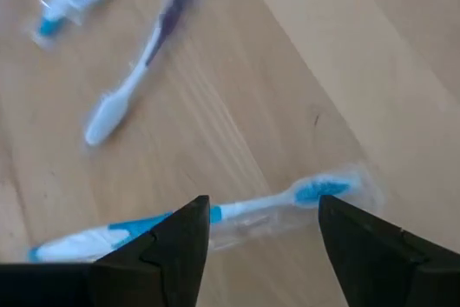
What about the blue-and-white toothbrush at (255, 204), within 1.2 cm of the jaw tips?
No
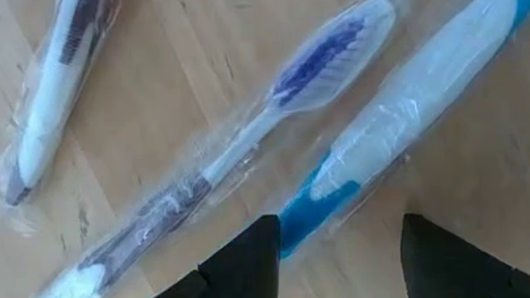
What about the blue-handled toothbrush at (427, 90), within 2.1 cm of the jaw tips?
No
